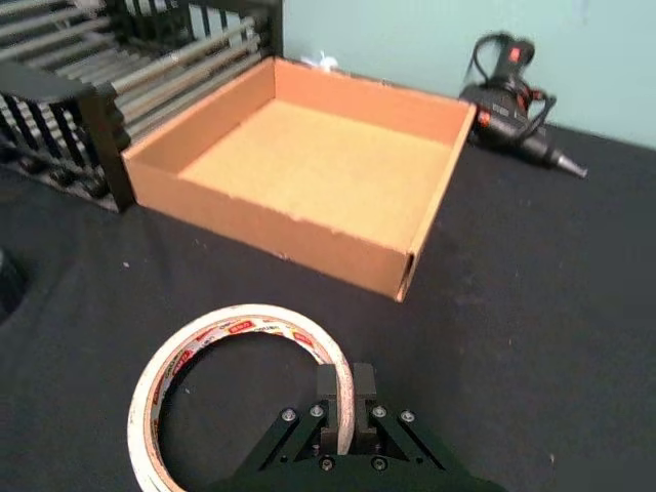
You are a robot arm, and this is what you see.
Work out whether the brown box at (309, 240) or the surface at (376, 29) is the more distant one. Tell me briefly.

The surface at (376, 29) is farther.

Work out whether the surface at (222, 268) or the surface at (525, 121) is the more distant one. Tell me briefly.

The surface at (525, 121) is farther.

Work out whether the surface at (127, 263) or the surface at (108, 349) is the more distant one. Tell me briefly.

The surface at (127, 263) is farther.

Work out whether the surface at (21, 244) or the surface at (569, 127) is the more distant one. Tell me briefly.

The surface at (569, 127) is farther.

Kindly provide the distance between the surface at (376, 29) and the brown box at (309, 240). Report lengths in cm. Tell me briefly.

Estimated: 31.9 cm.

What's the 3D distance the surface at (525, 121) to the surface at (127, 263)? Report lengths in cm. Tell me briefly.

The distance is about 32.6 cm.

